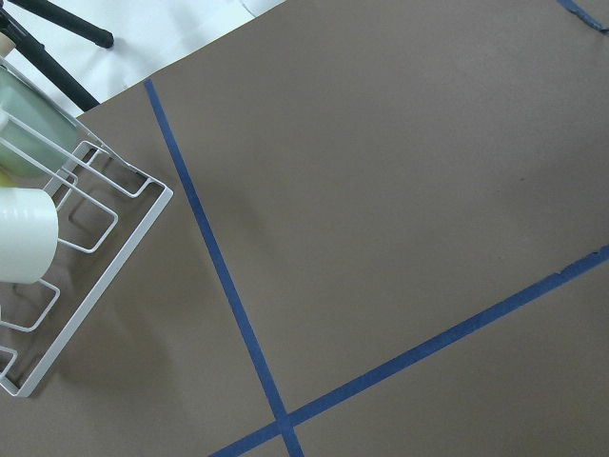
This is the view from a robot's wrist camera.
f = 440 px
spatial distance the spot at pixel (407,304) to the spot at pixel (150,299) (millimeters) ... 225
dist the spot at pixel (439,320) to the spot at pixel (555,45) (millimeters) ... 275
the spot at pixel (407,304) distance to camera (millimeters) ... 345
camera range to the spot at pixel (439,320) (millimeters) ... 336
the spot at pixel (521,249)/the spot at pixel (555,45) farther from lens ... spot at pixel (555,45)
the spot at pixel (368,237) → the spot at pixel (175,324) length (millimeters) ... 182
